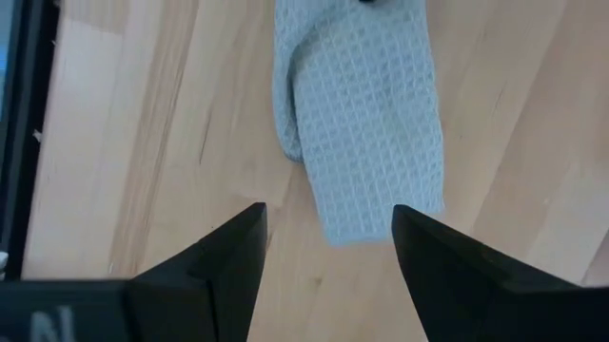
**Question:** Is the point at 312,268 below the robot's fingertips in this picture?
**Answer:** Yes.

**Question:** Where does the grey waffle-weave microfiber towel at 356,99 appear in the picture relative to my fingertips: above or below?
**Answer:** In the picture, the grey waffle-weave microfiber towel at 356,99 is above the fingertips.

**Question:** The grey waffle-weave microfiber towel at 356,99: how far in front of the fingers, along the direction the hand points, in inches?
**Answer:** 4.0 in or so.

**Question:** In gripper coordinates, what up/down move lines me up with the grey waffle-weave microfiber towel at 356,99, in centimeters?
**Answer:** You'd move 3.1 cm up.

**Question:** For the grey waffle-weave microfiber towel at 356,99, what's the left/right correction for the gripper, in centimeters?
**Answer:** It comes to 2.2 cm right.

